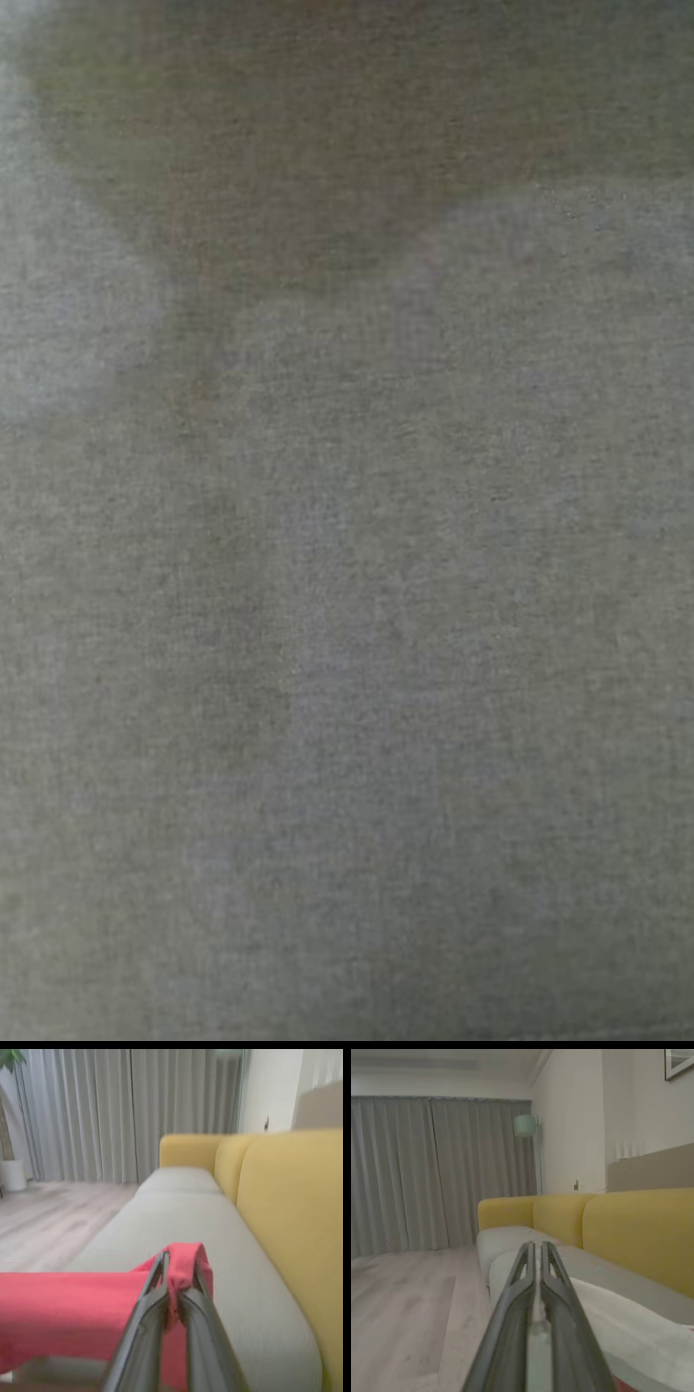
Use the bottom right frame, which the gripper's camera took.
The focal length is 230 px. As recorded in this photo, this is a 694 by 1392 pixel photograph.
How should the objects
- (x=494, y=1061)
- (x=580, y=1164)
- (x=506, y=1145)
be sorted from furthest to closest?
(x=506, y=1145) → (x=494, y=1061) → (x=580, y=1164)

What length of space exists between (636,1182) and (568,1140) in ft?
3.646

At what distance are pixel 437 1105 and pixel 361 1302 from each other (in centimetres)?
264.4

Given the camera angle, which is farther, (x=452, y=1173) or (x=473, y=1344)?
(x=452, y=1173)

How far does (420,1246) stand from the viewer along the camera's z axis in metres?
3.271

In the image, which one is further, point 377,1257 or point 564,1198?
point 377,1257

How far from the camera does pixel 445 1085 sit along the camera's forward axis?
3178mm

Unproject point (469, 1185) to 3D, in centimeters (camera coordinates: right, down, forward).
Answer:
(-74.6, -49.5, 337.5)

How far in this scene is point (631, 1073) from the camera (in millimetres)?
1704

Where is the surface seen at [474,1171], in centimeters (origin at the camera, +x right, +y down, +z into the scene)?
(-67.2, -69.7, 337.6)

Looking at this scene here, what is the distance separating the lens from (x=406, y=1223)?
10.612 ft

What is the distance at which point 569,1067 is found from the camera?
7.130 feet

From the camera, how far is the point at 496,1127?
11.173 ft

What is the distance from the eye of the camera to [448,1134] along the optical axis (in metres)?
3.275

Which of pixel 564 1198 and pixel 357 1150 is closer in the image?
pixel 564 1198

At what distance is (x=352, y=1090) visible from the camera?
297.5cm

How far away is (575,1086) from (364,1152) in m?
2.709

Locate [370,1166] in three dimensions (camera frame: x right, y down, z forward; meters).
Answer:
(-1.964, -0.705, 3.111)

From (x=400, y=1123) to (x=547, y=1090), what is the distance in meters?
1.948

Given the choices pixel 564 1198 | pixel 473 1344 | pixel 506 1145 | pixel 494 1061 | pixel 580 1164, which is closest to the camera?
pixel 473 1344

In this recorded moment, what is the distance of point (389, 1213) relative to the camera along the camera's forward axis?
319.1 centimetres

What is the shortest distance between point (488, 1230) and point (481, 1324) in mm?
1223

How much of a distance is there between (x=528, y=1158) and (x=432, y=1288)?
2.374 m
